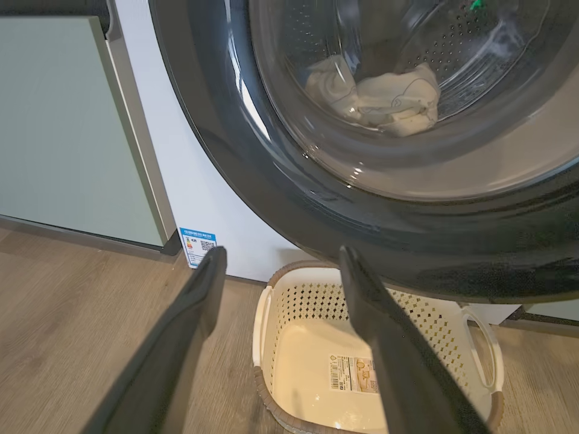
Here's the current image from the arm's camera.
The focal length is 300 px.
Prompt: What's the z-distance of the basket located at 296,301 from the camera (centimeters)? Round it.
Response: 51 centimeters.

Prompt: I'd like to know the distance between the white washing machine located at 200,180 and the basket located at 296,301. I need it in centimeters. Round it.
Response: 26 centimeters.

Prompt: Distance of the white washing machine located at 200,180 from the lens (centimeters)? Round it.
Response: 43 centimeters.

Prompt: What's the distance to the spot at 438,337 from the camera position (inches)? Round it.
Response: 18 inches.

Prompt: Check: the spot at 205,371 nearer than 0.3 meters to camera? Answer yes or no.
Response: No.

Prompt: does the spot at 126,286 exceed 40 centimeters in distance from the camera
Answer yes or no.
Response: Yes.

